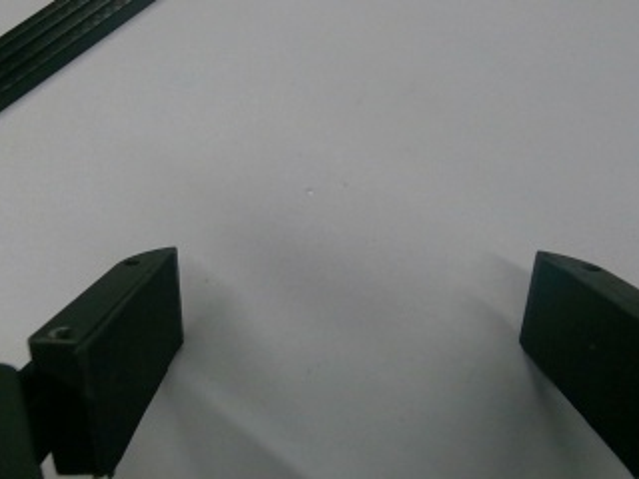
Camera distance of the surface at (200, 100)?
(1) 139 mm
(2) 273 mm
1

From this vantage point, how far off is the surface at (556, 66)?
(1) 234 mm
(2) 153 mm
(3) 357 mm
2

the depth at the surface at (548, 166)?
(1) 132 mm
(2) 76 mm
1

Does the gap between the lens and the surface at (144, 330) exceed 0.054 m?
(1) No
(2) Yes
2

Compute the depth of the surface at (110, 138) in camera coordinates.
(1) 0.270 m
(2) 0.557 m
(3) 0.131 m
3

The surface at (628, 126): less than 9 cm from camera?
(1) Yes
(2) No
2

